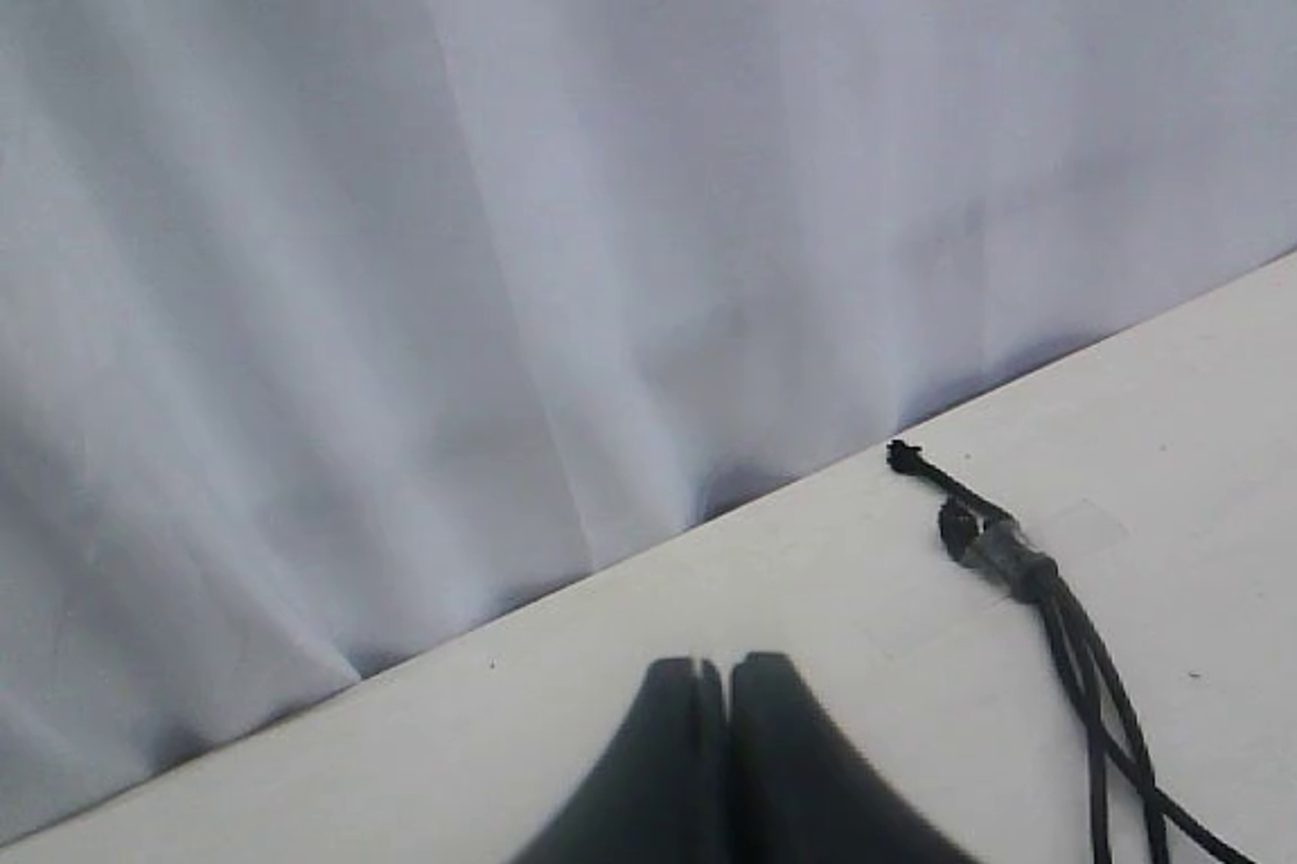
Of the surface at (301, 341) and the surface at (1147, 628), the surface at (301, 341) is higher.
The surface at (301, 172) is 25.6 cm above the table.
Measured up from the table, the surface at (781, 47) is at 23.9 cm.
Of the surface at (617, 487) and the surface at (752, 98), the surface at (752, 98) is higher.
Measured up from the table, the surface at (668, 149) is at 21.4 cm.
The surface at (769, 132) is 20.4 cm above the table.
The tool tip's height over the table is 31.4 cm.
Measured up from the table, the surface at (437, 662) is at 0.0 cm.
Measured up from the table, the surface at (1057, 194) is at 10.9 cm.
